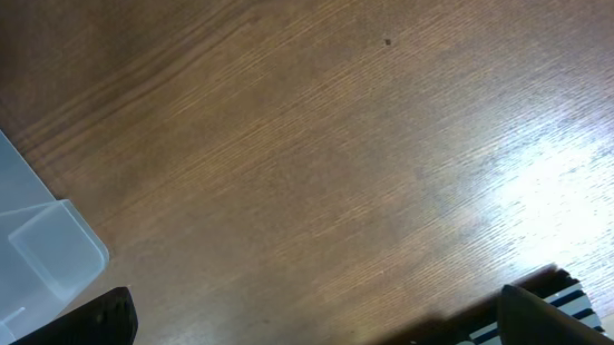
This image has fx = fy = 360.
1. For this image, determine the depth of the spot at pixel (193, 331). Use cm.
approximately 34.6 cm
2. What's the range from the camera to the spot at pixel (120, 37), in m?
approximately 0.297 m
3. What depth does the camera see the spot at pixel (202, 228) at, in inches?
approximately 12.8 in
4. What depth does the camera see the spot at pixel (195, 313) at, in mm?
approximately 342 mm
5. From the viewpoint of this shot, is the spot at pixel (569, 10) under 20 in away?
yes
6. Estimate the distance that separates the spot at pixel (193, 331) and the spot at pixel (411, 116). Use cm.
approximately 28.3 cm
